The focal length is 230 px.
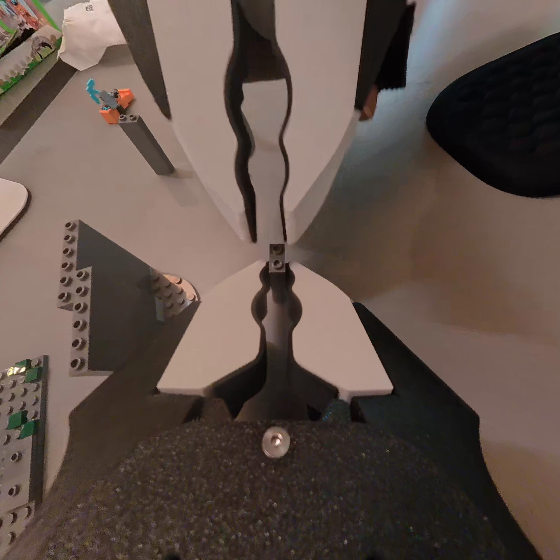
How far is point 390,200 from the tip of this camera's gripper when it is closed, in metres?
0.105

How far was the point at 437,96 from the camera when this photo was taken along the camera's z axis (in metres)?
0.199

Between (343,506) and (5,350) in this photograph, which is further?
(5,350)

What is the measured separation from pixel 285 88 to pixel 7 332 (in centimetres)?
32.3

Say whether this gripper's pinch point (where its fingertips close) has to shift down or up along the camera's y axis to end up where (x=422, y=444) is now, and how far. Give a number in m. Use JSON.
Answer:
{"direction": "down", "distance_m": 0.046}

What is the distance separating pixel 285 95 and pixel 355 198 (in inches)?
5.78

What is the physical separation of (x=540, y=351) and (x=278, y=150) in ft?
0.750

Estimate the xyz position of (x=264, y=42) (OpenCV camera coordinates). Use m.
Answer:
(-0.007, -0.102, 0.101)

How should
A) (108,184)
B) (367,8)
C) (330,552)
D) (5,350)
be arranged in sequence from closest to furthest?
(330,552) → (367,8) → (5,350) → (108,184)

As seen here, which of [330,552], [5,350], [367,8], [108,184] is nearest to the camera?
[330,552]

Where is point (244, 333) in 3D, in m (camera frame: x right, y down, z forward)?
(-0.012, 0.018, 0.080)

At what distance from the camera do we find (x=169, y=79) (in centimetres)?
8.0

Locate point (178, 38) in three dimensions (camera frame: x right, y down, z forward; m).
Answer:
(-0.032, -0.077, 0.075)

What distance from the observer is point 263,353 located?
0.243 feet

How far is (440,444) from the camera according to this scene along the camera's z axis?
0.053 m

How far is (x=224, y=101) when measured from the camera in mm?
81

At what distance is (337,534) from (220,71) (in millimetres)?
120

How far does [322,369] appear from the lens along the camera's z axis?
0.069 m

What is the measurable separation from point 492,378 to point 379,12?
167 mm

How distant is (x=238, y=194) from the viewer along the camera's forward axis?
3.76 inches

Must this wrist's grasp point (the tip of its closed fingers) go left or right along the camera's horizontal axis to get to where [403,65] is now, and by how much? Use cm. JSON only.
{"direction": "right", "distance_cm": 4.7}

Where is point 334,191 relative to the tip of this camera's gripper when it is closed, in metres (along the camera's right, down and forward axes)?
(0.045, -0.062, 0.044)

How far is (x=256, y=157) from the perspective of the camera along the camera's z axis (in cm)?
21.2

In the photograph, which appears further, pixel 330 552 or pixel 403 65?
pixel 403 65

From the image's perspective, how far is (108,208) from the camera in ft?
0.685

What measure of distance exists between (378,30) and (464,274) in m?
0.139

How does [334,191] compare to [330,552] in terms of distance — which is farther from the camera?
[334,191]
